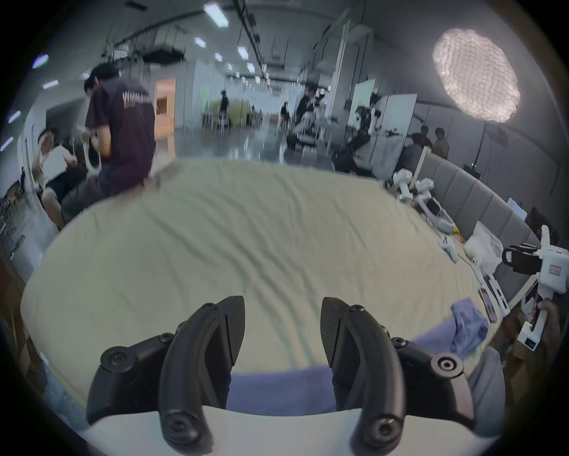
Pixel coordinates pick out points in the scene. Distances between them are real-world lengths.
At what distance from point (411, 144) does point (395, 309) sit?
3809 millimetres

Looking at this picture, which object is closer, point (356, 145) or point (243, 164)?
point (243, 164)

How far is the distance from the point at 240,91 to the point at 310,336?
734.5 centimetres

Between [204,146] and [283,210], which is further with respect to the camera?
[204,146]

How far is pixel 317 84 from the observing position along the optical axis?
4.80m

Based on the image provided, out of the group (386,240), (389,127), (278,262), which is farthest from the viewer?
(389,127)

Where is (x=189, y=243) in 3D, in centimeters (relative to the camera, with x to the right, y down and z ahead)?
(-21.6, 3.3, 34.1)

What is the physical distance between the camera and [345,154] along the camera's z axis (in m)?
2.48

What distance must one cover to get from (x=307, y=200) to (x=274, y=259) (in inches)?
12.14

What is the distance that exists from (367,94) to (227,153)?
10.899ft

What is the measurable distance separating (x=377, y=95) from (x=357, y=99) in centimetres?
166.1

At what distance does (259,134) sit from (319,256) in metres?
5.71

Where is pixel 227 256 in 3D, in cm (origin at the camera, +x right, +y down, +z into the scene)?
(-11.9, 5.7, 33.3)

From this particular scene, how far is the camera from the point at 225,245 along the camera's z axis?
0.36 metres

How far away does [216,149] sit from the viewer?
10.557 feet

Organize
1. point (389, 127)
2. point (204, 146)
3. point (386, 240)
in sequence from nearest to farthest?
1. point (386, 240)
2. point (389, 127)
3. point (204, 146)

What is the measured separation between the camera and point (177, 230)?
0.36 meters

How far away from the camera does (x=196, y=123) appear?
492.5 cm

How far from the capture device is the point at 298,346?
214 mm

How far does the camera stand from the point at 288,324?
0.794 ft

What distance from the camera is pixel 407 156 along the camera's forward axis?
8.734ft

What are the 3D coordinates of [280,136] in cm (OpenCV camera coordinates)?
(-13.3, -301.0, 499.1)

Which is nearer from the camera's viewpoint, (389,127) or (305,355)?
(305,355)
